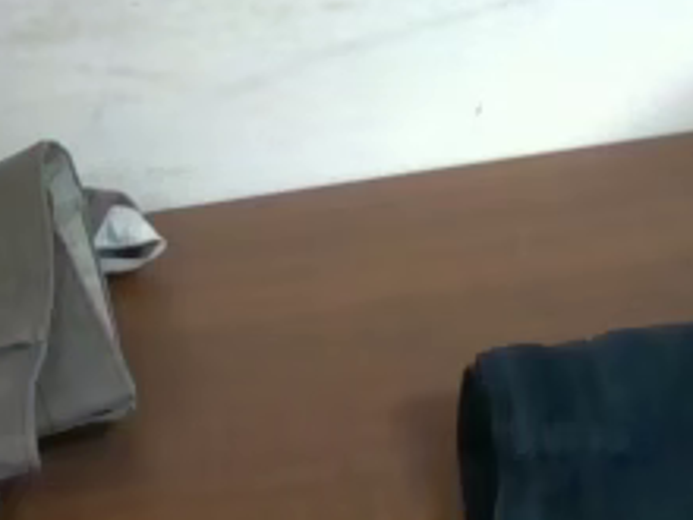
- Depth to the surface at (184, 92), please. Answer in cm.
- 59.8 centimetres
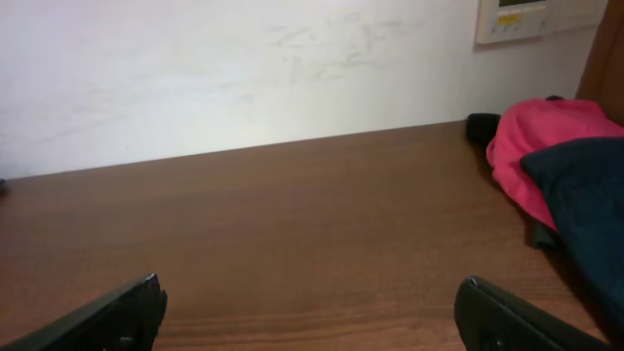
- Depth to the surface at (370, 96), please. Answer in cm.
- 59.9 centimetres
